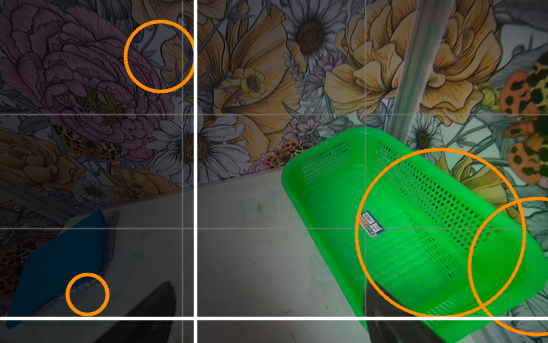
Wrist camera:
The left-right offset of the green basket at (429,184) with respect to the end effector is 31.2 centimeters to the right.
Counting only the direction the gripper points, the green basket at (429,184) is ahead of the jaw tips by 26.0 centimeters.
